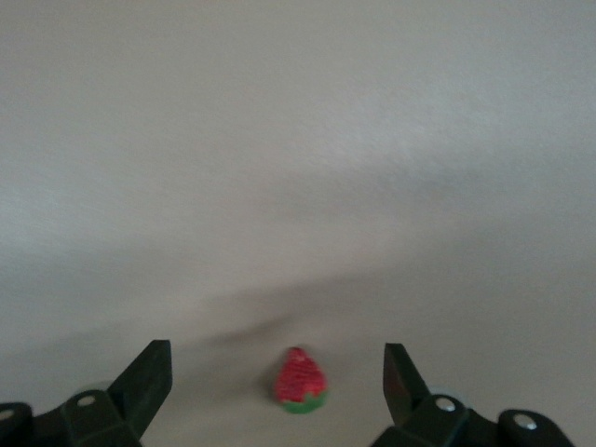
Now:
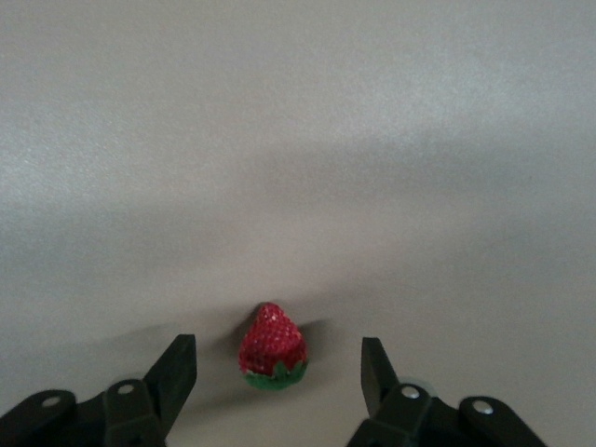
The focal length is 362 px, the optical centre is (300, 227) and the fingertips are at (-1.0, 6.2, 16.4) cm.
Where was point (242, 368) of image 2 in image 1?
[278, 398]
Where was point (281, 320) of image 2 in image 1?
[306, 361]
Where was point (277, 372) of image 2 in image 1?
[307, 399]
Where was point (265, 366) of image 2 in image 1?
[296, 395]
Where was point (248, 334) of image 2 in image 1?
[281, 372]
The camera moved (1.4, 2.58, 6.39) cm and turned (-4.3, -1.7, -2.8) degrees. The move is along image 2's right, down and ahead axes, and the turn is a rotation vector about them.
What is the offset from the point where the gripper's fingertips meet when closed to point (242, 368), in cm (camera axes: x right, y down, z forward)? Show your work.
Match in image 1: (278, 398)
Lens distortion: small
With the camera's turn undone = (278, 398) rotated by (4.3, 1.7, 2.8) degrees = (282, 365)
Parallax in x = 282 − 242 = 40 px
Pixels from centre = 282 − 300 = -18 px
Depth = (focal length × move right − pixels from centre × move ahead) / parallax = (362 × 1.4 − (-18) × 6.39) / 40 = (506.8 − (-115.02)) / 40 = 621.82 / 40 = 15.5 cm
Right of the camera = (x − centre x) × depth / focal length = (242 − 300) × 15.5 / 362 = -2.5 cm
Down from the camera = (y − centre y) × depth / focal length = (368 − 227) × 15.5 / 362 = 6.0 cm
Offset = (right, down, depth) − fingertips = (-2.5, 6.0, 15.5) − (-1.0, 6.2, 16.4) = (-1.5, -0.2, -0.9) cm
Would the fingertips close on that exact spot? yes
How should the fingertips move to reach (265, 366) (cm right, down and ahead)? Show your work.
Match in image 1: (296, 395)
Lens distortion: small
With the camera's turn undone = (296, 395) rotated by (4.3, 1.7, 2.8) degrees = (299, 363)
Parallax in x = 299 − 265 = 34 px
Pixels from centre = 299 − 300 = -1 px
Depth = (focal length × move right − pixels from centre × move ahead) / parallax = (362 × 1.4 − (-1) × 6.39) / 34 = (506.8 − (-6.39)) / 34 = 513.19 / 34 = 15.1 cm
Right of the camera = (x − centre x) × depth / focal length = (265 − 300) × 15.1 / 362 = -1.5 cm
Down from the camera = (y − centre y) × depth / focal length = (366 − 227) × 15.1 / 362 = 5.8 cm
Offset = (right, down, depth) − fingertips = (-1.5, 5.8, 15.1) − (-1.0, 6.2, 16.4) = (-0.5, -0.4, -1.3) cm
Would the fingertips close on that exact spot? yes
